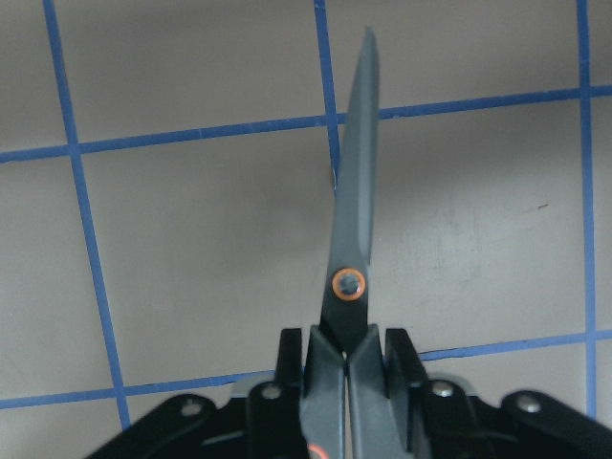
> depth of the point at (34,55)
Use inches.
15.8 in.
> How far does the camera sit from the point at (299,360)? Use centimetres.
13.6 cm.
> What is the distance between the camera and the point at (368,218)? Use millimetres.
153 mm.
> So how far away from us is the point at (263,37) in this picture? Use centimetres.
40.4 cm.
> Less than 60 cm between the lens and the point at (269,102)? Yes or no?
Yes.
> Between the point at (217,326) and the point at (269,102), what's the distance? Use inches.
8.7 in.
